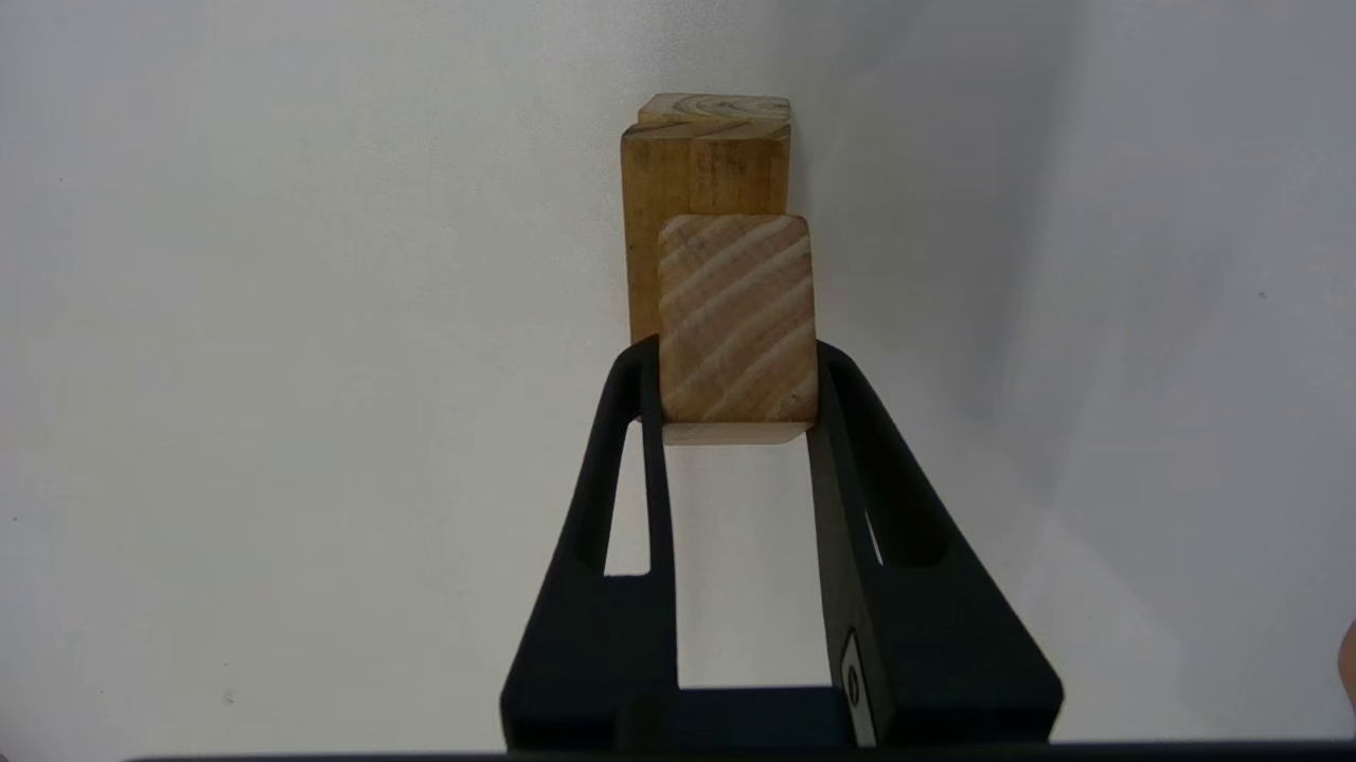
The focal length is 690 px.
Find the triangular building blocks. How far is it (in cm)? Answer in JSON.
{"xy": [735, 307], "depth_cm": 10.0}
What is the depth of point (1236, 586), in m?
0.205
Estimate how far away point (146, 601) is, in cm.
26.8
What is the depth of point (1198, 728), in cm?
23.9
